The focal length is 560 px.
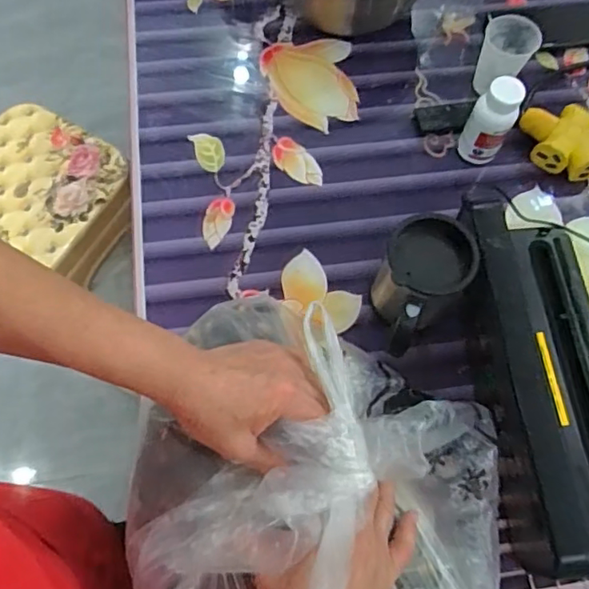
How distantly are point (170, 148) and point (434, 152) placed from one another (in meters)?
0.333

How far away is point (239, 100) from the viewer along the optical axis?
0.733 meters

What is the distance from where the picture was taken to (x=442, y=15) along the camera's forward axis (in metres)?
0.796

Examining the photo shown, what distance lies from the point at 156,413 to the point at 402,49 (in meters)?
0.611

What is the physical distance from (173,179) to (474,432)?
452 millimetres

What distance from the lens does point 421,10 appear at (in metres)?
0.796

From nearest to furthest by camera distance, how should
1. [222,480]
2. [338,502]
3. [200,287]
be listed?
[338,502], [222,480], [200,287]

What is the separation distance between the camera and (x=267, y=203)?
676 mm

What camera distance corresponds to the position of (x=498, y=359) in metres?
0.547

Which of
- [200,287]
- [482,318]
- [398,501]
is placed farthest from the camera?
[200,287]

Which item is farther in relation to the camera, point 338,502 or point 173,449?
point 173,449

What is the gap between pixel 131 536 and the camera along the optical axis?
0.398 metres

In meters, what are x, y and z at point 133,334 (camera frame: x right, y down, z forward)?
(-0.109, 0.027, 0.376)

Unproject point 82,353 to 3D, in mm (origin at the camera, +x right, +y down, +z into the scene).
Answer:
(-136, 38, 358)

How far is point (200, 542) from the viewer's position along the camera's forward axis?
0.354m

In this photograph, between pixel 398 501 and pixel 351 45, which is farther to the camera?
pixel 351 45

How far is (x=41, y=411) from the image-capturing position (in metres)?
1.243

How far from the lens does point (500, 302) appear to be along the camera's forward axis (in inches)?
20.93

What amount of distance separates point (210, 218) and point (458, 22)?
466 millimetres

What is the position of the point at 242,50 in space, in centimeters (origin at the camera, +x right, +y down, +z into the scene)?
(-7.2, -33.6, 76.8)

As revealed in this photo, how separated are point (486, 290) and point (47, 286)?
0.388 meters

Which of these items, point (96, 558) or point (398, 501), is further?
point (96, 558)

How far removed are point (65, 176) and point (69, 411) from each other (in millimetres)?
593
